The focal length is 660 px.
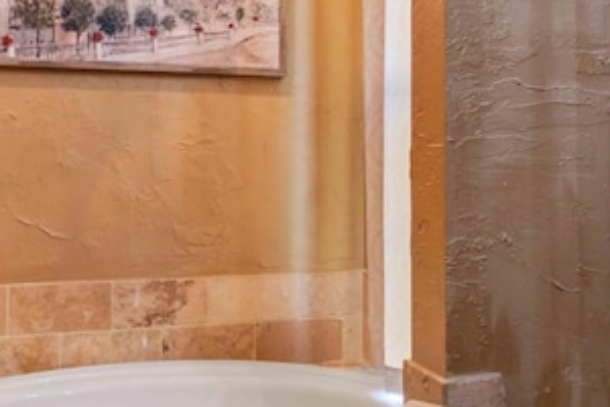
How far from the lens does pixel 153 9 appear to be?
1.95m

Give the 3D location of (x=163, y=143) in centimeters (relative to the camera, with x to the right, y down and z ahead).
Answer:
(-44, -19, 200)

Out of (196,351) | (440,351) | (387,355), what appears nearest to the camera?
(440,351)

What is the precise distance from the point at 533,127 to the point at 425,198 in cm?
20

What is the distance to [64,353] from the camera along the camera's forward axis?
6.20 feet

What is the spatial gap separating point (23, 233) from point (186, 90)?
25.0 inches

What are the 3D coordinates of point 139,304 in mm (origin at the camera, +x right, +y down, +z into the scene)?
(-495, 296, 1966)

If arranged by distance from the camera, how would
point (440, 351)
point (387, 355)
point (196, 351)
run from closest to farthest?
1. point (440, 351)
2. point (387, 355)
3. point (196, 351)

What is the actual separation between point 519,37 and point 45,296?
4.81 ft

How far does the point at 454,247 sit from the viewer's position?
101 cm

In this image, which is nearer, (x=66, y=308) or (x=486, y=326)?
(x=486, y=326)

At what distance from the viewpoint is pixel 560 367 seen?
1.08 metres

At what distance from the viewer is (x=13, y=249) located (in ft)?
6.14

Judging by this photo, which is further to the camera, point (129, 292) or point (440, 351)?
point (129, 292)

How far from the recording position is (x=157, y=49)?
6.45ft

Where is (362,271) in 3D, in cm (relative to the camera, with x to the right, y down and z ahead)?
(19, 22, 219)

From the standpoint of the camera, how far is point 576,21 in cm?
107

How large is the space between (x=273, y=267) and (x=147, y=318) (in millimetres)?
418

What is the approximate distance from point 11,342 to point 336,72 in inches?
50.4

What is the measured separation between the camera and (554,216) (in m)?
1.06

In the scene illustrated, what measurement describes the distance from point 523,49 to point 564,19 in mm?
95

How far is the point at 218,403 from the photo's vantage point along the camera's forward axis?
186cm
